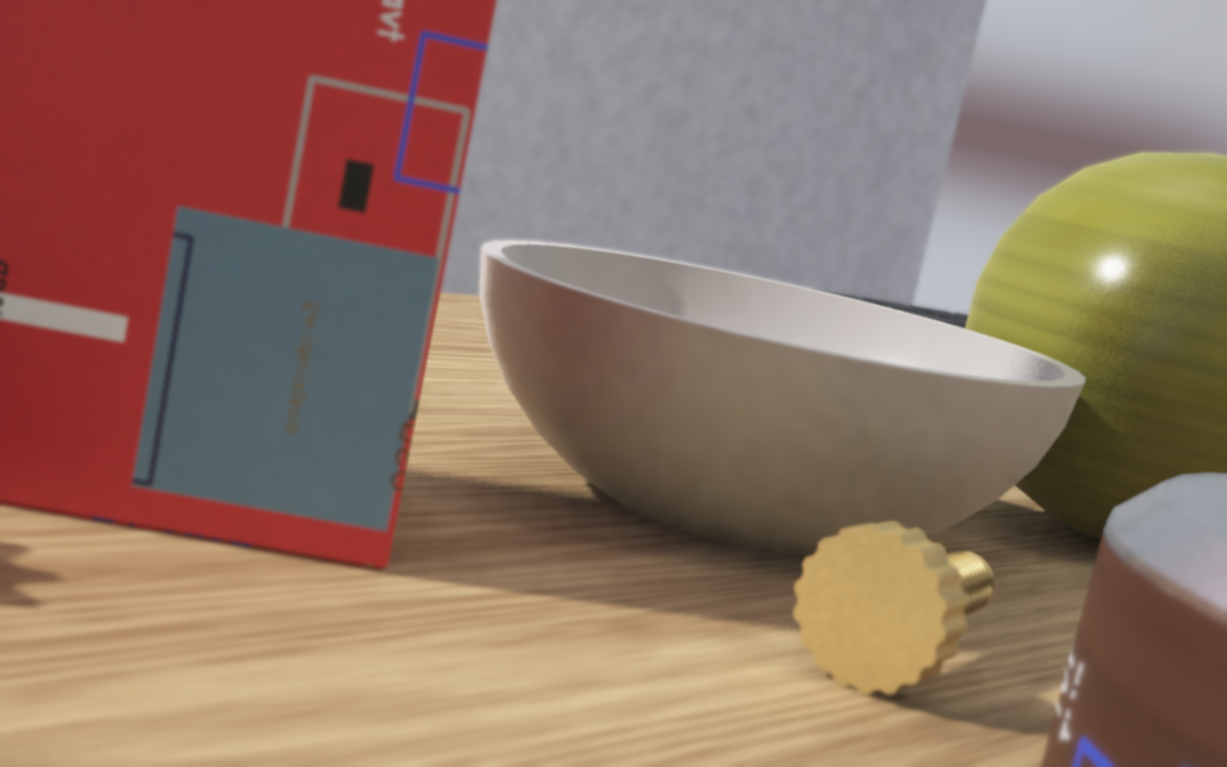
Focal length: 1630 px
**From where this photo was taken, how far away is the bowl located at column 762, row 402?**
21.2 cm

**In this picture, how far from the camera is the bolt located at column 887, row 605?**
18.4 cm

**Estimate the distance from the camera to point column 516, row 123.**
413.5 cm

**How big is the depth gap between point column 605, row 102 and point column 163, row 20?**
414.1 cm

**quick check: point column 155, row 171 or point column 653, row 416 closer to cam?**
point column 155, row 171

**What is the distance between the camera and point column 647, row 463?**
22.5 cm

**Distance between the bolt located at column 887, row 605 and point column 647, row 463 please**
5.1 cm

**How far is point column 932, row 451 from where the picture was taken?**
21.8 cm

